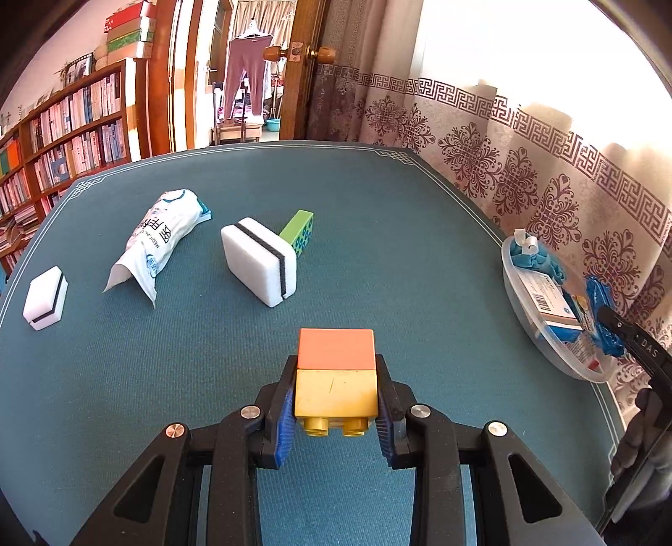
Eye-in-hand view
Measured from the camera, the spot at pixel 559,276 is 24 centimetres away.
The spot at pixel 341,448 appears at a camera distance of 13 centimetres.
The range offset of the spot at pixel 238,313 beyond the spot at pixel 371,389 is 9 centimetres.
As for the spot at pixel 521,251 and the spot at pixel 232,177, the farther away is the spot at pixel 232,177.
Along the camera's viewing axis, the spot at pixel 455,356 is 19 centimetres out.
